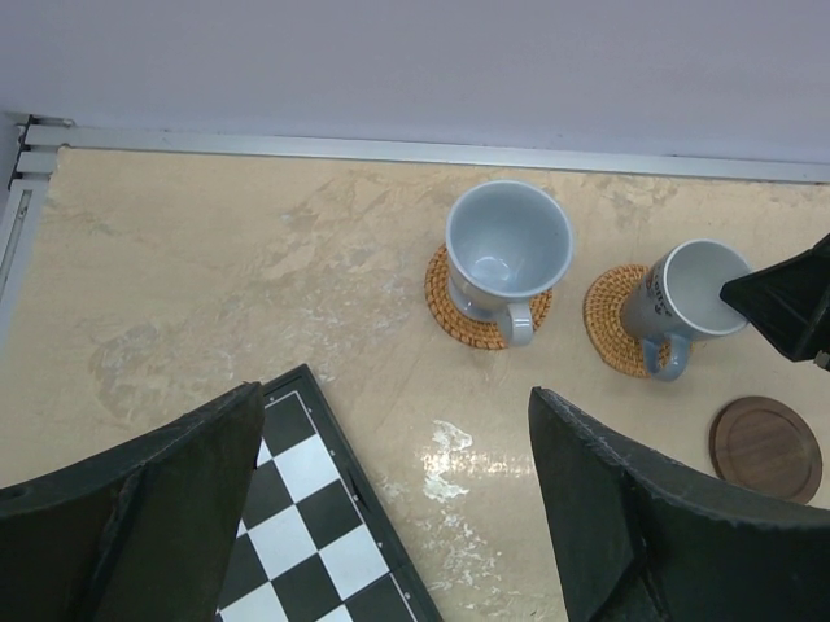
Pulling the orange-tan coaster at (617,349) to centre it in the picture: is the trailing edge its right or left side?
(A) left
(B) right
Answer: B
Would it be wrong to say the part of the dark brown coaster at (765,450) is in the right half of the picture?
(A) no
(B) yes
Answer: A
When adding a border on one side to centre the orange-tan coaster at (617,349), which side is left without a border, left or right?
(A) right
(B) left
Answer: B
